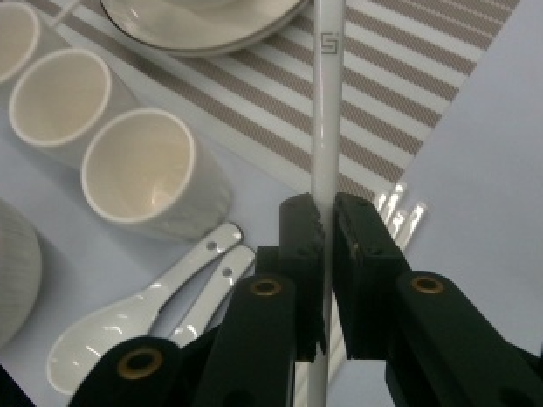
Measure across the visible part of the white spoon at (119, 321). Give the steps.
Real span ≈ 13.6 cm
Edge pixels: (47, 378), (237, 228)
Apparent span = √((237 − 47)² + (378 − 228)²) = 242 px
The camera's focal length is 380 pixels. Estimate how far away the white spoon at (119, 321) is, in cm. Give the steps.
Distance = focal length × real span / apparent span = 380 × 13.6 / 242 = 21.4 cm
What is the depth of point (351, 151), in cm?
24.7
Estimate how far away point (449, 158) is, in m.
0.237
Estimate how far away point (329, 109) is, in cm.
9.1
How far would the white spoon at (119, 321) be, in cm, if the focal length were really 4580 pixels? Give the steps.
Distance = focal length × real span / apparent span = 4580 × 13.6 / 242 = 257.4 cm
